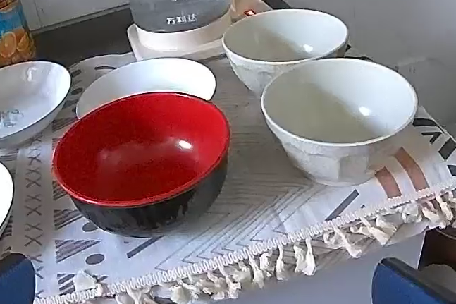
Q1. Tell me the width of the red-and-black bowl located at (140, 154) in the real world.
[A] 25.1cm
[B] 39.4cm
[C] 16.0cm
[D] 10.2cm
A1. [C]

Q2. Estimate the camera's range to the red-and-black bowl located at (140, 154).
[A] 53.2cm
[B] 134.8cm
[C] 84.6cm
A2. [A]

